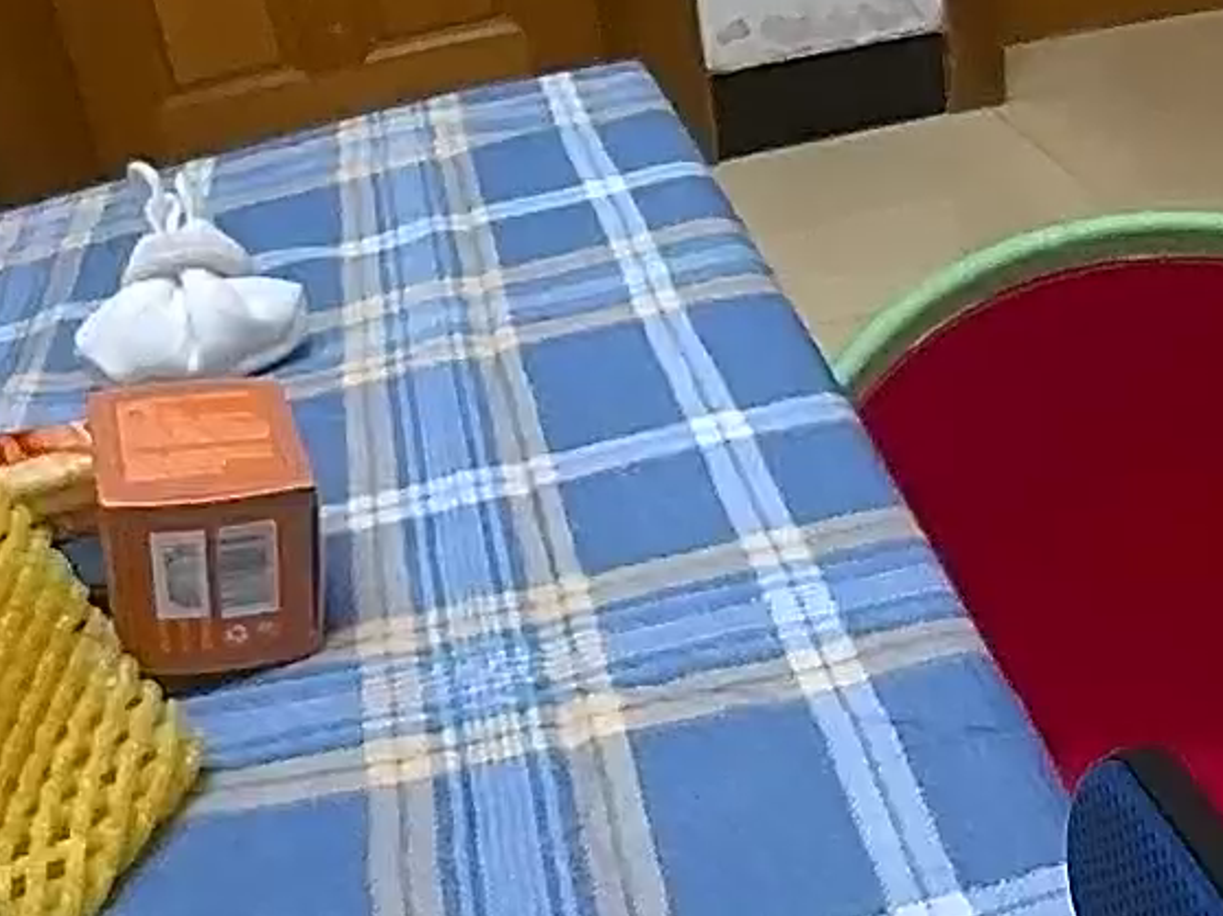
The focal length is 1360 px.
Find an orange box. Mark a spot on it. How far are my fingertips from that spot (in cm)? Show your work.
Where the fingertips would meet: pixel (523, 739), depth ~ 12.9 cm
Orange box: pixel (207, 491), depth ~ 26.0 cm
Ahead = object depth - fingertip depth = 26.0 - 12.9 = 13.1 cm
Right of the fingertips ~ -6.1 cm
Down from the fingertips ~ -1.2 cm
Straight-line distance = sqrt(ahead**2 + right**2 + down**2) = sqrt(13.1**2 + (-6.1)**2 + (-1.2)**2) = 14.5 cm
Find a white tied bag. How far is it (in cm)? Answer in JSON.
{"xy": [193, 314], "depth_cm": 38.3}
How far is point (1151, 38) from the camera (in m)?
1.953
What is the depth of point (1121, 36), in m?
1.977
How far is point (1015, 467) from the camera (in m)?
0.408
